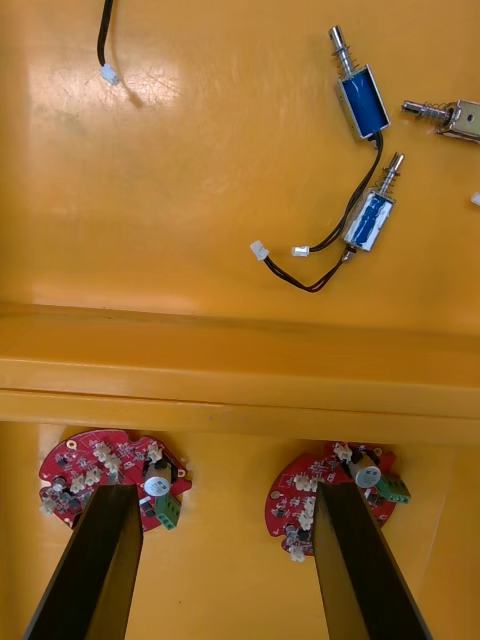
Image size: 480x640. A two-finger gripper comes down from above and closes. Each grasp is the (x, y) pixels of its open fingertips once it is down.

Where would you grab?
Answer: [[320, 116], [390, 80]]

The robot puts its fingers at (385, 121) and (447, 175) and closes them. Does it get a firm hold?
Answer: No

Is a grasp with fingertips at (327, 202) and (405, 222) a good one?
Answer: Yes

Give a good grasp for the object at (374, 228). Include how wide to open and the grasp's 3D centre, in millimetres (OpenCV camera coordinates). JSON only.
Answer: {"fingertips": [[333, 193], [386, 254]], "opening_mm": 45, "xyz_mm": [70, -46, 212]}

